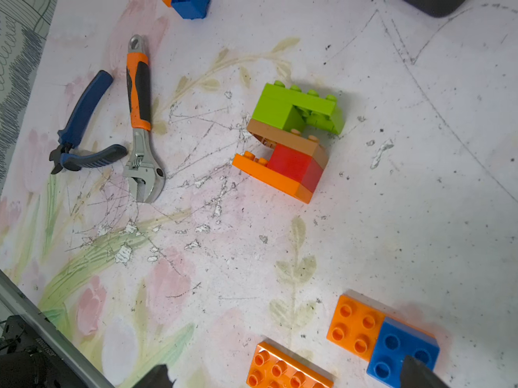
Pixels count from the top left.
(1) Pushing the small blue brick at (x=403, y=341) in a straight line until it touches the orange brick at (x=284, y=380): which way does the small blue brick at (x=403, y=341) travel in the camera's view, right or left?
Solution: Left
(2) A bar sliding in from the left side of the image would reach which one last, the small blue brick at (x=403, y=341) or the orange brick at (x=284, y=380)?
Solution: The small blue brick
